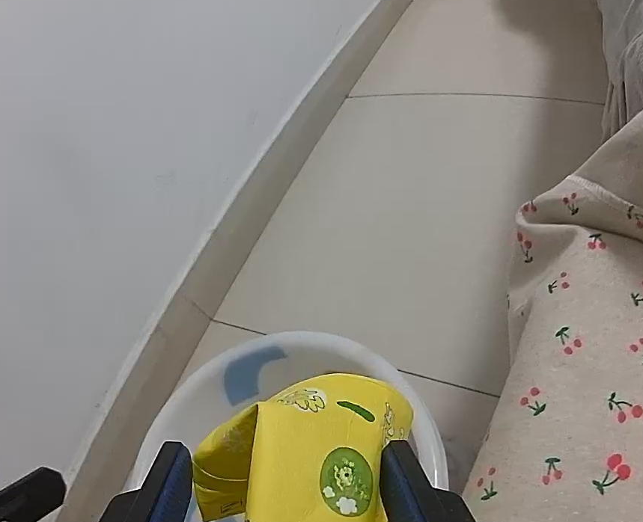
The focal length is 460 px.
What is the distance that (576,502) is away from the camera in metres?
0.145

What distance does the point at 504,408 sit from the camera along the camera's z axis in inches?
7.26

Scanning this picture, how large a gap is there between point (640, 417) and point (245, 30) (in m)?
0.791

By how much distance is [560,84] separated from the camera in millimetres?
779

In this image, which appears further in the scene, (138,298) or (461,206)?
(461,206)

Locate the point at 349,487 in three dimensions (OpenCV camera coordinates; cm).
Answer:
(0.7, 5.3, 10.1)

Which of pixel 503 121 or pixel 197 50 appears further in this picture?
pixel 503 121

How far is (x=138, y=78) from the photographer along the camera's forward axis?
1.895ft

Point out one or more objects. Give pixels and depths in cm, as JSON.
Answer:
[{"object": "crushed yellow paper cup", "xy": [306, 498], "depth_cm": 9.6}, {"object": "bin", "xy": [201, 386], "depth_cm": 27.1}]

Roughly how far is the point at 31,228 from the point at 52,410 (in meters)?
0.241

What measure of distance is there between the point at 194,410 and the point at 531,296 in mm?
211

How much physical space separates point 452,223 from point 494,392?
27.0 centimetres

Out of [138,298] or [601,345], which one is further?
[138,298]

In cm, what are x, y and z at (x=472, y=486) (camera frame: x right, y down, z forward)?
(6.6, 9.2, 17.0)

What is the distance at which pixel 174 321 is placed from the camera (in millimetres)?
667

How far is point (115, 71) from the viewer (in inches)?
21.54

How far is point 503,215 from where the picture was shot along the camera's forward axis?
25.33 inches

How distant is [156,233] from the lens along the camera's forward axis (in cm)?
63.9
